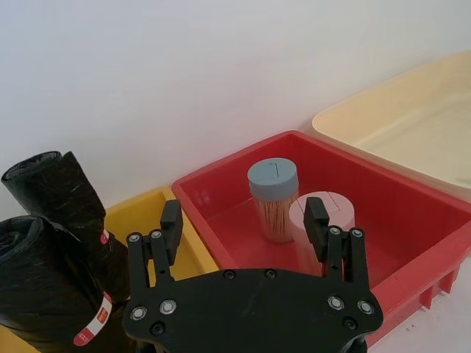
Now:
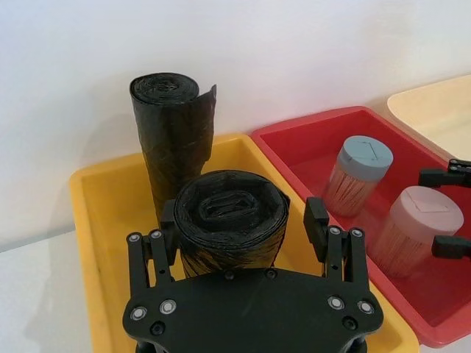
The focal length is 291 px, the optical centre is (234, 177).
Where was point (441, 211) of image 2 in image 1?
[330, 211]
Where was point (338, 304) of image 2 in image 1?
on the gripper
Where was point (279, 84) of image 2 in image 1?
[184, 134]
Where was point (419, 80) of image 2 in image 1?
[348, 91]
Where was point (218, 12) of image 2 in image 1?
[90, 94]
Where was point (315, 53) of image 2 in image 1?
[208, 99]
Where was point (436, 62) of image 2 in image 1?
[358, 71]
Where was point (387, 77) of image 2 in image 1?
[306, 98]
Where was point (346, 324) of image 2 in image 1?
on the gripper
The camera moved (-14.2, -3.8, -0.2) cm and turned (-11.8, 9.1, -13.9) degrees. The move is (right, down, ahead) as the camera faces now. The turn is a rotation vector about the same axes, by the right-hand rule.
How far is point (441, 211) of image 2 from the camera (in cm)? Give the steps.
Same point in image 1: (330, 211)
Lens distortion: small
Corrected for the turn = (330, 211) rotated by (11.8, -9.1, 13.9) degrees = (277, 167)
Shift in x = 277 − 441 = -164 px
Pixels from centre = 277 − 234 = 43 px
Depth = (focal length × move right − pixels from centre × move ahead) ÷ shift = (291 × (-14.2) − 43 × (-0.2)) ÷ (-164) = (-4132.2 − (-8.6)) ÷ (-164) = -4123.6 ÷ (-164) = 25.1 cm
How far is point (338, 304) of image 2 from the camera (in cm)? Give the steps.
Same point in image 1: it moves with the camera, so can't triangulate
Depth by eye ≈ 10.5 cm
